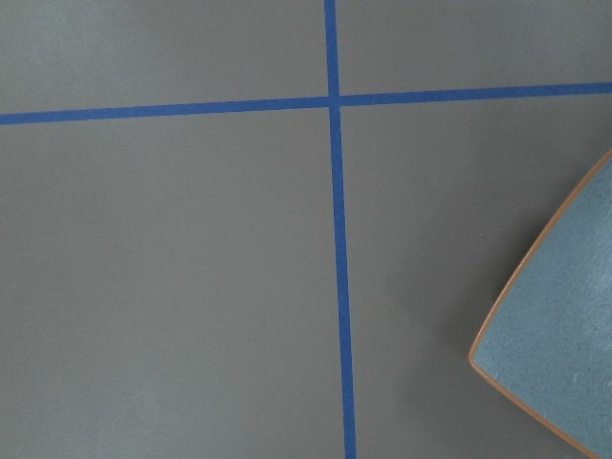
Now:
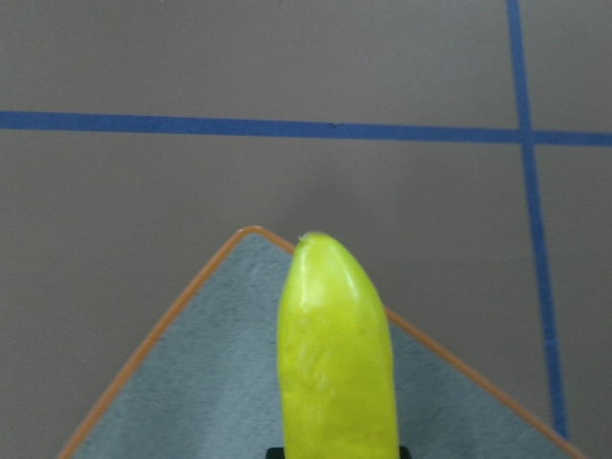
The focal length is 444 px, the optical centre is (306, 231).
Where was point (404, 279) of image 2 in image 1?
out of view
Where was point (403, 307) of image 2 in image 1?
out of view
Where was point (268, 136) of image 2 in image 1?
[581, 94]
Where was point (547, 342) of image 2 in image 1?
out of view
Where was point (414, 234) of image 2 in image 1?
out of view
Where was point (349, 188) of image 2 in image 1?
out of view
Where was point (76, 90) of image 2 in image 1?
[459, 74]
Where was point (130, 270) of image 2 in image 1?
[499, 184]
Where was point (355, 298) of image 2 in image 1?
out of view
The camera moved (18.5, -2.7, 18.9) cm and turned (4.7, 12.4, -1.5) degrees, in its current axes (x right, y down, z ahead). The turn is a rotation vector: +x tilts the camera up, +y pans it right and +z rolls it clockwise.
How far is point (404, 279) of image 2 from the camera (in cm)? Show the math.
Same point in image 1: out of view, so can't triangulate
Depth by eye: about 27.7 cm
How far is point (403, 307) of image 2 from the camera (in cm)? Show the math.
Same point in image 1: out of view, so can't triangulate
Depth by eye: about 27.5 cm
